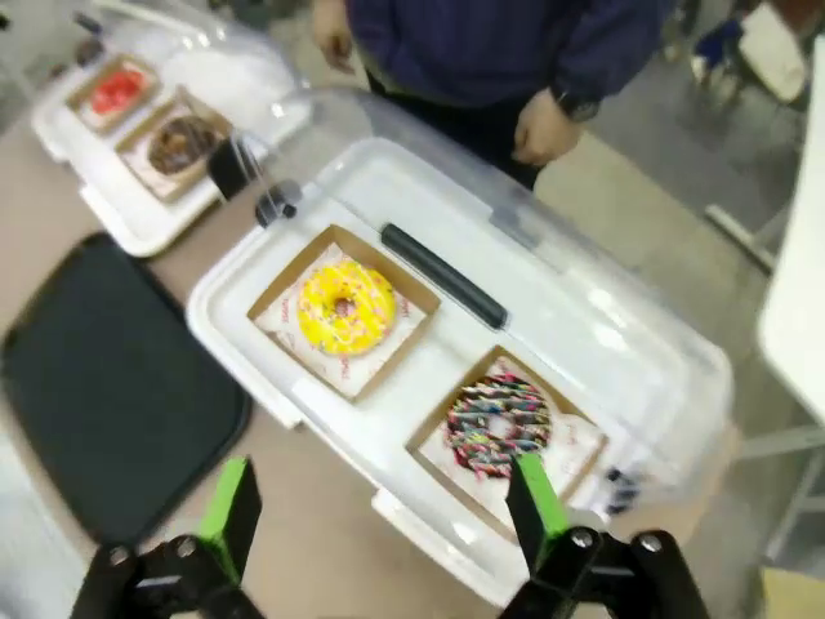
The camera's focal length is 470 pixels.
required jaw opening for the yellow donut @ (344, 302) ... 4 in
measured distance the yellow donut @ (344, 302) to the brown cardboard holder @ (362, 252) ... 2 in
the brown cardboard holder @ (362, 252) depth ... 18 in
